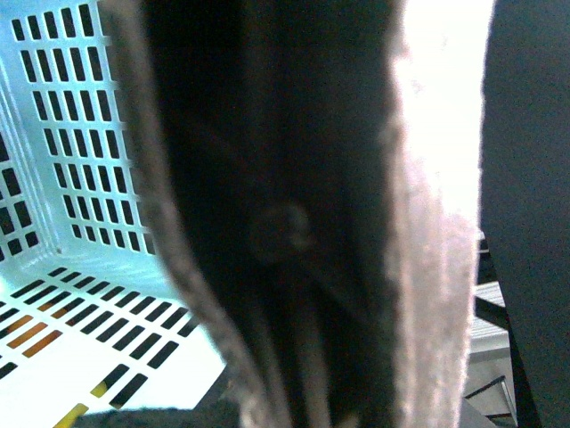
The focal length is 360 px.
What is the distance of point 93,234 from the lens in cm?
32.1

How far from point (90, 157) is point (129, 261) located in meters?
0.095

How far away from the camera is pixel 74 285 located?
0.997 feet

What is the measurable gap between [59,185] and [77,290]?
95 mm

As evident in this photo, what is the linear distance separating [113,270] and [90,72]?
0.537 feet

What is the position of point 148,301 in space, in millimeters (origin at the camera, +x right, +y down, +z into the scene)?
(-107, 65, 277)

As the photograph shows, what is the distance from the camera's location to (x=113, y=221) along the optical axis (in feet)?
1.011

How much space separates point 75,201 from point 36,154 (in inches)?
2.00

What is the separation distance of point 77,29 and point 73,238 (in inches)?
6.99

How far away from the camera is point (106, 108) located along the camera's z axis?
0.886ft

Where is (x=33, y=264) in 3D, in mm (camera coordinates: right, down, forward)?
(-229, 41, 320)

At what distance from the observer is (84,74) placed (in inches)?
10.41

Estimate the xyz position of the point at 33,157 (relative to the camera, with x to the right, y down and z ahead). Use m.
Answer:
(-0.220, -0.054, 0.309)

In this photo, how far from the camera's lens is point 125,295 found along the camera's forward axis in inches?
11.31

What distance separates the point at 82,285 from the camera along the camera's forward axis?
0.303m

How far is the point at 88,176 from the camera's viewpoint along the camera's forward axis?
0.983ft

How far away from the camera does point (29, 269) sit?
0.317 metres
